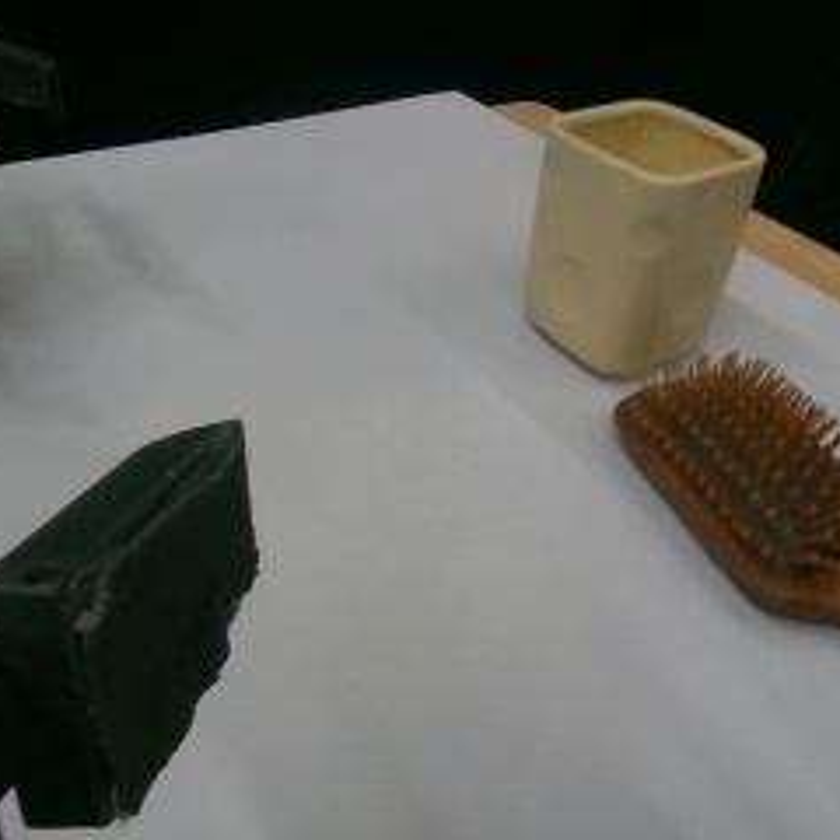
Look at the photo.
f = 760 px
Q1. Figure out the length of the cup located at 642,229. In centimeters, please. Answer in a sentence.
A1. I'd guess 13.6 cm.

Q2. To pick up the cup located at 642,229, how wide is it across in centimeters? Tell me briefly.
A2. The cup located at 642,229: about 9.6 cm.

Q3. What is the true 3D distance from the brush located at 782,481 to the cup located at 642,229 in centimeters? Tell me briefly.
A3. Straight line: 11.9 cm.

